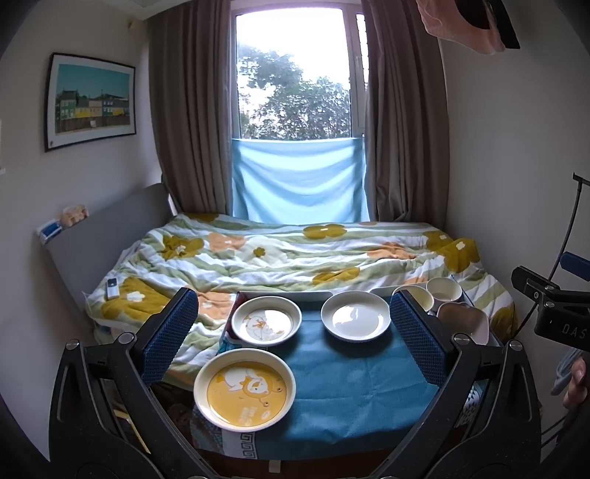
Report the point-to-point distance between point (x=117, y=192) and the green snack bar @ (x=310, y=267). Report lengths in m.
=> I don't see any green snack bar in this image.
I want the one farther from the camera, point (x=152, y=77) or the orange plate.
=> point (x=152, y=77)
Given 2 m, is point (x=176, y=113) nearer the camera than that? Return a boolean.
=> true
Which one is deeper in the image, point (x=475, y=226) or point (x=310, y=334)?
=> point (x=475, y=226)
